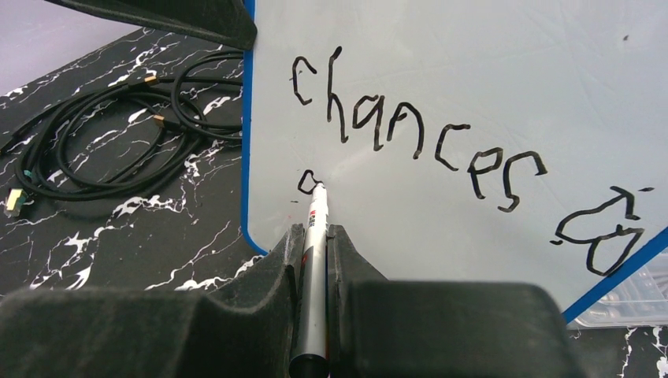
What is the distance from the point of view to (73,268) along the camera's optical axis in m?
0.29

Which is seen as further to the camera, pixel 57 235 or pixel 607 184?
pixel 57 235

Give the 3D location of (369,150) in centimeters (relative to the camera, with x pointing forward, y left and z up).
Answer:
(17.4, -1.8, 2.1)

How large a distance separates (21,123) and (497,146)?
47.9 cm

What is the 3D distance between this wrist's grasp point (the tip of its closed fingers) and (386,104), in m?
0.07

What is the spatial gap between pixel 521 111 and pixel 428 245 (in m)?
0.09

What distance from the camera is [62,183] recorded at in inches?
13.15

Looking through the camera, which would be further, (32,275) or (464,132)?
(32,275)

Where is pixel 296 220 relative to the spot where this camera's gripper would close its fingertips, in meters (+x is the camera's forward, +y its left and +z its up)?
(0.080, 0.017, -0.002)

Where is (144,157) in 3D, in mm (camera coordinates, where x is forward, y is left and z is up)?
(350, 196, 36)

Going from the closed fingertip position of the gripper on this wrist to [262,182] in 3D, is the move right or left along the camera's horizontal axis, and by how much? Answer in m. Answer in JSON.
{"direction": "left", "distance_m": 0.038}

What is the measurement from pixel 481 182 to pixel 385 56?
0.07 meters

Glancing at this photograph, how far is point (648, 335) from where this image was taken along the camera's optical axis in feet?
0.89

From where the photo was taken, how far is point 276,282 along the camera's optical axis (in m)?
0.08

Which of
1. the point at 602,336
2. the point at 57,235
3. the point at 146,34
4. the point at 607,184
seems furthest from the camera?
the point at 146,34

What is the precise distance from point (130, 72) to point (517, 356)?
515 mm

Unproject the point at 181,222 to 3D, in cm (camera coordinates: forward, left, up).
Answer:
(31.4, 14.1, -2.8)

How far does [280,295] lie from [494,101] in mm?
114

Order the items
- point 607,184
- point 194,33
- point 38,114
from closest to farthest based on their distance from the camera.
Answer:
point 607,184 < point 194,33 < point 38,114

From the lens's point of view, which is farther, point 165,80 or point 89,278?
point 165,80

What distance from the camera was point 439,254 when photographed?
19.1cm

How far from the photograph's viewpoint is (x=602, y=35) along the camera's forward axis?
0.364 ft

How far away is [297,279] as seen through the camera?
0.09 meters

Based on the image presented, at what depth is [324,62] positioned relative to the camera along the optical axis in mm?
159

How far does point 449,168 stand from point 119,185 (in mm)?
307

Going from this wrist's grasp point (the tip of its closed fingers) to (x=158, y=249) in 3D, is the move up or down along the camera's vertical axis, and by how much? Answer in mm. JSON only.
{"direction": "down", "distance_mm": 33}

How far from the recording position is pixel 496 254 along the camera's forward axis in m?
0.17
